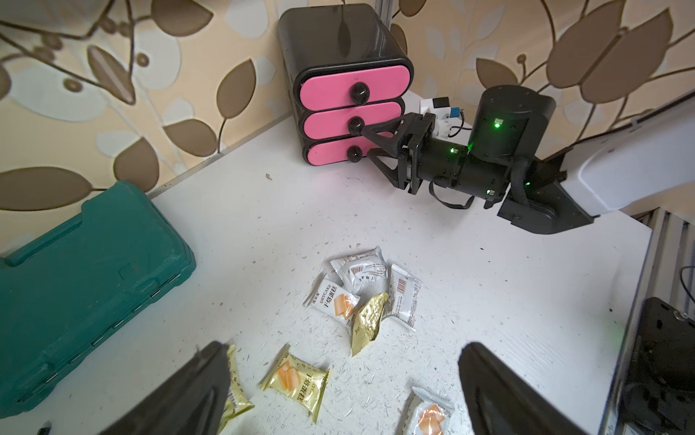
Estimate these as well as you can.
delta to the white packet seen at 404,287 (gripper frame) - Right: 8.6cm, down: 16.2cm, forward: 21.3cm.
